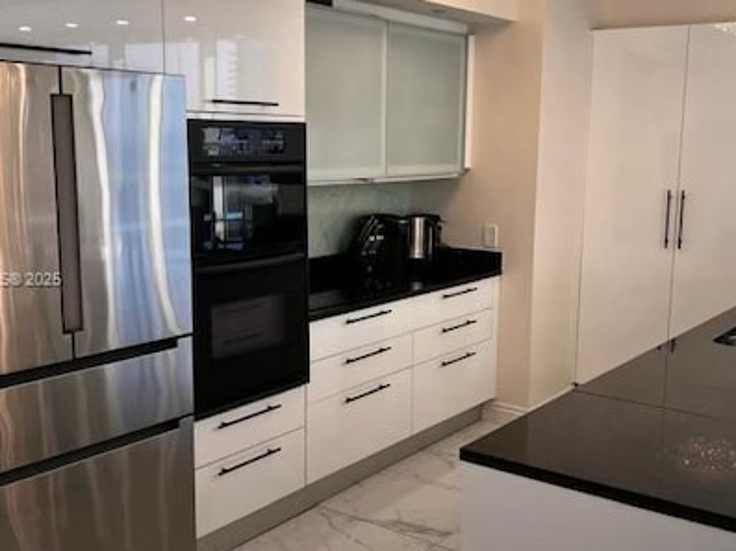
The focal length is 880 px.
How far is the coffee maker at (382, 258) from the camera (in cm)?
444.9
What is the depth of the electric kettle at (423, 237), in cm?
468.8
